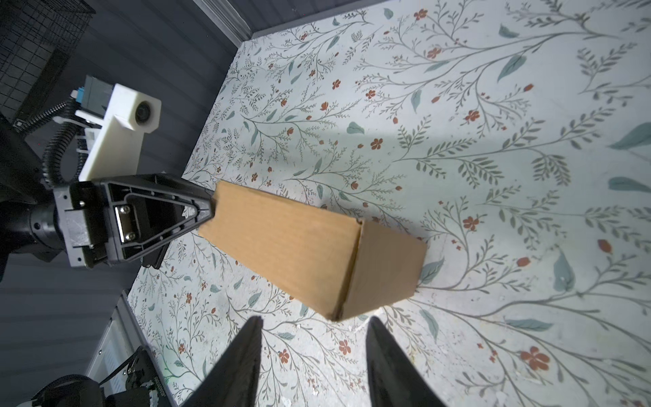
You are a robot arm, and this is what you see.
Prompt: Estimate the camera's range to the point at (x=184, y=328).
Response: Roughly 41.8cm from the viewpoint.

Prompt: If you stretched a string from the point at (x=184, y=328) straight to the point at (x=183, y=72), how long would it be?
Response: Straight line: 56.3cm.

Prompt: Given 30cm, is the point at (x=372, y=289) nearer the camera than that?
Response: yes

